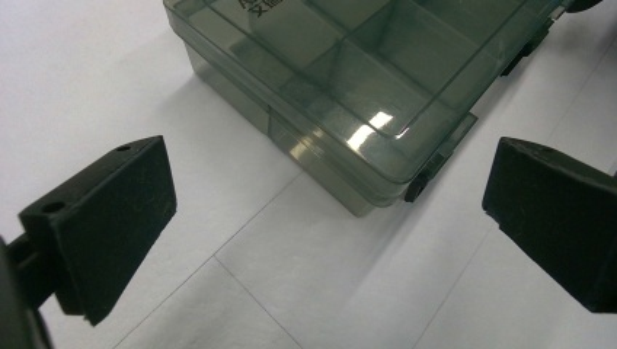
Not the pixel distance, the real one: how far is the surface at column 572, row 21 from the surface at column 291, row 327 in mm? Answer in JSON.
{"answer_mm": 300}
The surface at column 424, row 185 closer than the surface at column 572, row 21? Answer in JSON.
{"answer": true}
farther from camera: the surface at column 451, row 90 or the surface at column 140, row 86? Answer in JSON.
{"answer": "surface at column 140, row 86"}
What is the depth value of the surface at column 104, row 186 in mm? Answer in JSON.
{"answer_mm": 63}
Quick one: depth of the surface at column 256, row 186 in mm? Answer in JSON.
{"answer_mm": 160}
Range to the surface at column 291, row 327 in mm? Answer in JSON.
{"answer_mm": 136}
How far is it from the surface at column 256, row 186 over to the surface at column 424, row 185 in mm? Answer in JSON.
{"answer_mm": 81}
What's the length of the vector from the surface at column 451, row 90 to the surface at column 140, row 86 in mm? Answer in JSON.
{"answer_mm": 161}
